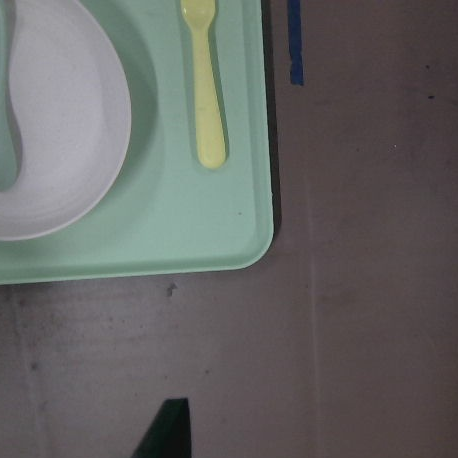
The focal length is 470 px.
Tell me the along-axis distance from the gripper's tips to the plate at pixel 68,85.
0.213 m
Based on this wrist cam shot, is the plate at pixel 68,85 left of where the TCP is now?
yes
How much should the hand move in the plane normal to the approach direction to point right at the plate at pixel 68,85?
0.186 m left and 0.154 m up
